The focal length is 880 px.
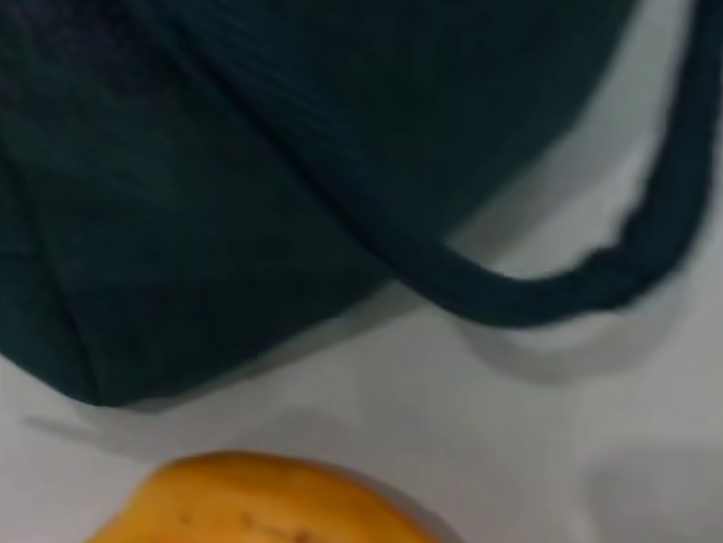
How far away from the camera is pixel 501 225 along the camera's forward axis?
0.873 ft

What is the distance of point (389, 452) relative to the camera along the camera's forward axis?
0.233m

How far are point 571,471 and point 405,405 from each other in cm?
4.6

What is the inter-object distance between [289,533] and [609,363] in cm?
10.0

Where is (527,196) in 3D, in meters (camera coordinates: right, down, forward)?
(0.051, -0.023, 0.271)

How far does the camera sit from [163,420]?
24.6 centimetres

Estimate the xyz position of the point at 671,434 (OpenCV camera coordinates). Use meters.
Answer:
(0.082, 0.043, 0.233)

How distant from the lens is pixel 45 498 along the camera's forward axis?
0.239 meters

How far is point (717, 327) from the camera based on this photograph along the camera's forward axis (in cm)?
24.7

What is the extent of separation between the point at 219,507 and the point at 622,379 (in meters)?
0.113

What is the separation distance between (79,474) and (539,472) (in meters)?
0.125

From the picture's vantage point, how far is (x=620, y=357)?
24.4 centimetres

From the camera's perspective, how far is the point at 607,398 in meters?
0.238

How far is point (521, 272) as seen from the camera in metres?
0.258

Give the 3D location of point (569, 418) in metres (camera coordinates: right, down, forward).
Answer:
(0.056, 0.040, 0.236)

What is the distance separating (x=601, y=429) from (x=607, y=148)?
0.092m

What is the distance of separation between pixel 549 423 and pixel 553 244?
56 millimetres

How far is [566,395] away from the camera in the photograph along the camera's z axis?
239 mm
